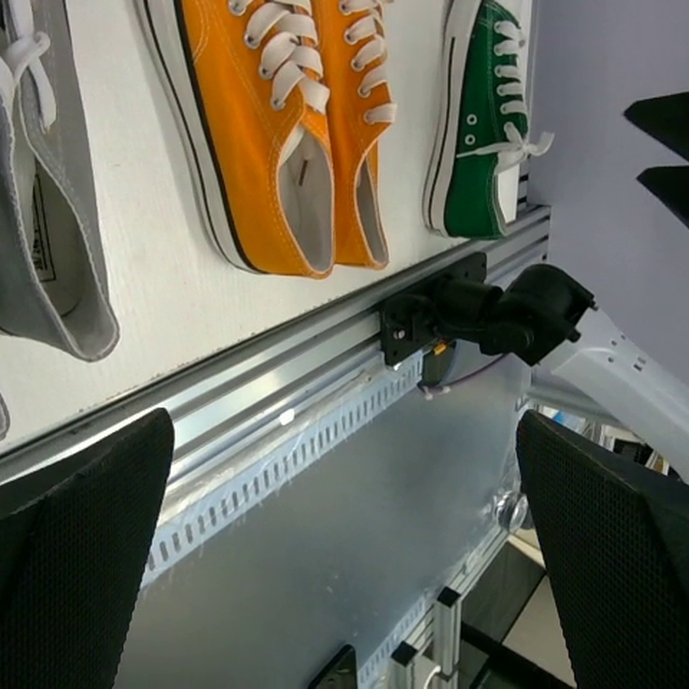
Q: If the goal is to get the green shoe farther from the photo's vertical midline, should I tap its right or left side?
A: left
Q: Counting objects from the left edge of the photo, would the green shoe be counted before the orange sneaker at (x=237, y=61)?
A: no
Q: Which way should the orange sneaker slide to get farther from the centre of the photo, left or right?
A: left
Q: Comparing closeness to the camera, which of these claims is accurate: the orange sneaker is nearer or the green shoe is nearer?
A: the orange sneaker is nearer
Q: A robot reported the green shoe as the less distant object compared with the orange sneaker. Was that report accurate?
A: no
